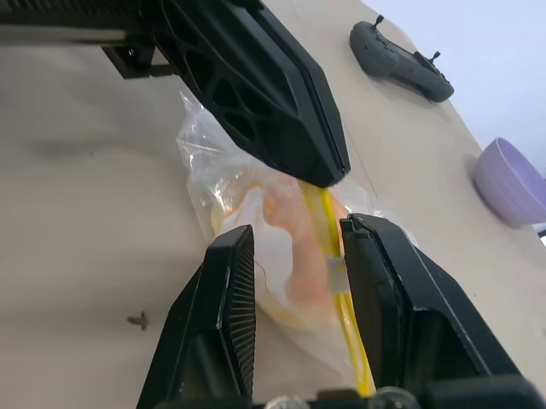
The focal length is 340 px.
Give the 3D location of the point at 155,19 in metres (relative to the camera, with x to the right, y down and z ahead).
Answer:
(-0.035, -0.056, 0.101)

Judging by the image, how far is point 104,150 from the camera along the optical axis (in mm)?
146

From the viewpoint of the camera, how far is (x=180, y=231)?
5.94 inches

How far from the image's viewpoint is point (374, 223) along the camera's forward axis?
7.9 centimetres

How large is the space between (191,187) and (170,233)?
22mm

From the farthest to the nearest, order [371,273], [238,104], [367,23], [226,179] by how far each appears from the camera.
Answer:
1. [367,23]
2. [226,179]
3. [238,104]
4. [371,273]

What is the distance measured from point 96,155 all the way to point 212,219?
5.7cm

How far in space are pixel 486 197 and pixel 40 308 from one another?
0.446 m

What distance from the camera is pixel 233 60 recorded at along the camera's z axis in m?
0.089

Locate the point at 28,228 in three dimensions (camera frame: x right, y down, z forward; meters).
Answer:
(-0.083, 0.009, 0.115)

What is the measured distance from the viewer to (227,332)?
6.2 cm

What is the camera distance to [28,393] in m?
0.094

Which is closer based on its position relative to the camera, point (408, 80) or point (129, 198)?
point (129, 198)

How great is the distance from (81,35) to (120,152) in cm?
5.9

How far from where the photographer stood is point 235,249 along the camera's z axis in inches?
3.05

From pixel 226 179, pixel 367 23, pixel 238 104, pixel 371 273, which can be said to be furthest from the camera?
pixel 367 23

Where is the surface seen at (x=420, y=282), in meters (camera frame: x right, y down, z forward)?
(0.028, 0.015, 0.062)

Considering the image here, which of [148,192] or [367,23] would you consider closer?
[148,192]

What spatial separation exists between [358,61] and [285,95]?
0.369 meters

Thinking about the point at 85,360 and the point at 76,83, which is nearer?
the point at 85,360

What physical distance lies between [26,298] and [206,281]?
74 millimetres

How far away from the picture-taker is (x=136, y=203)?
0.144 metres

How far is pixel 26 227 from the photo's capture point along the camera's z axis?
0.376 ft
